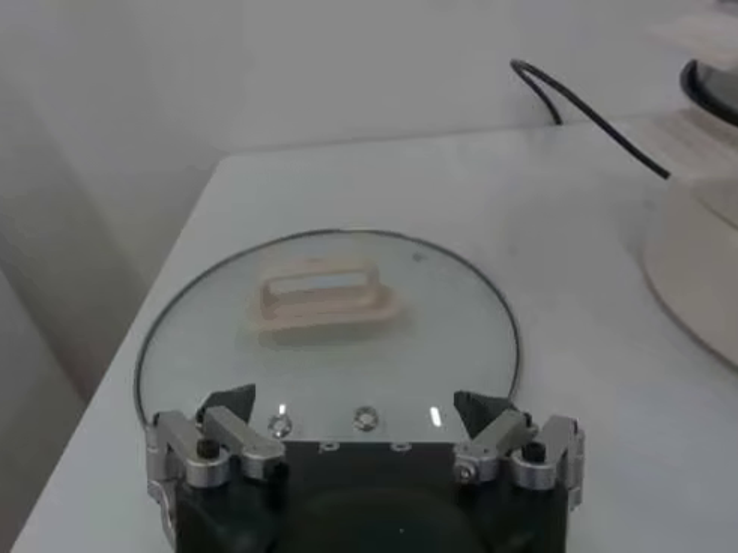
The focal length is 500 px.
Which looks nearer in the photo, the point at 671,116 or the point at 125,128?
the point at 671,116

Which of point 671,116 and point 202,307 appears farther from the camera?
point 202,307

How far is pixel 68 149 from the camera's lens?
0.641m

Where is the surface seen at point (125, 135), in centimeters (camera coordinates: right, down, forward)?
(-32.7, -18.8, 63.7)

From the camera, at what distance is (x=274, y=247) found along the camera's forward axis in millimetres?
468

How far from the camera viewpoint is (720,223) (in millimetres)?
320

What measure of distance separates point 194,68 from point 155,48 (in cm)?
5.0

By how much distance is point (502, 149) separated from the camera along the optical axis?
24.56 inches

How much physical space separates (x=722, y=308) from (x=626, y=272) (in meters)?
0.096

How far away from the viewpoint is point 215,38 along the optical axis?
0.578 m

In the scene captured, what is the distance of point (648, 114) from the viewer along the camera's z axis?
672mm

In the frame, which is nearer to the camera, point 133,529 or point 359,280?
point 133,529

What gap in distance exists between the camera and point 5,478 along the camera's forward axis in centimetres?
59.9

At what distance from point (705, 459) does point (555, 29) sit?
505 millimetres

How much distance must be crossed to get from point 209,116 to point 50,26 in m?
0.205

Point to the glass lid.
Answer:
(328,323)

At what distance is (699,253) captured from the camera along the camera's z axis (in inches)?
13.45

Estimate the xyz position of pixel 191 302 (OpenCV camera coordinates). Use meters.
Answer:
(-0.152, 0.022, 0.410)
